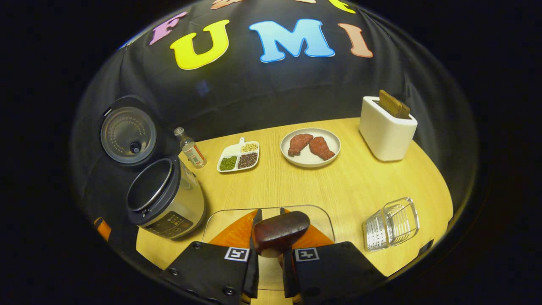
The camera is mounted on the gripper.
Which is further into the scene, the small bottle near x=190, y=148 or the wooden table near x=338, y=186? the small bottle
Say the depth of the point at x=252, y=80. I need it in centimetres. 51.7 cm
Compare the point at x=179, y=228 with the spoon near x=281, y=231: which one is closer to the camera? the spoon near x=281, y=231
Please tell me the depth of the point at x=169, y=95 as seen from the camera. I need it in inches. 20.1 in
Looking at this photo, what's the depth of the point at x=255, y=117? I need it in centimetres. 64.0 cm
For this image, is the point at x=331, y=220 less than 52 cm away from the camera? yes
